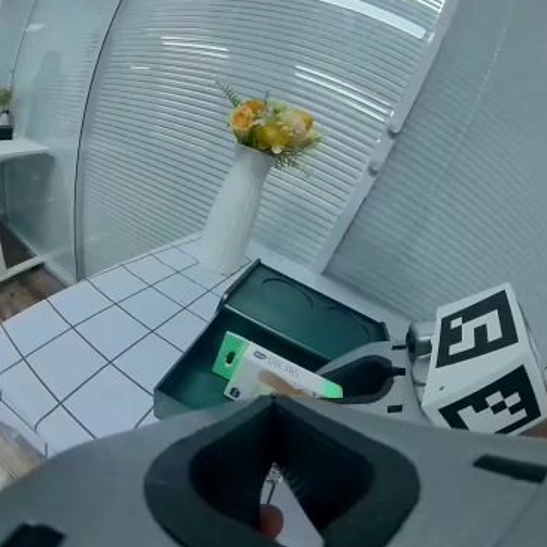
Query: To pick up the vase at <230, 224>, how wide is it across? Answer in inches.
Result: 3.1 in or so.
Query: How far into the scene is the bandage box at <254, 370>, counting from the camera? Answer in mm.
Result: About 197 mm.
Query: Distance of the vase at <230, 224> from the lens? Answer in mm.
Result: Roughly 392 mm from the viewpoint.
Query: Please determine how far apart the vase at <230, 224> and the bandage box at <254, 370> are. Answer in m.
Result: Roughly 0.278 m in a straight line.
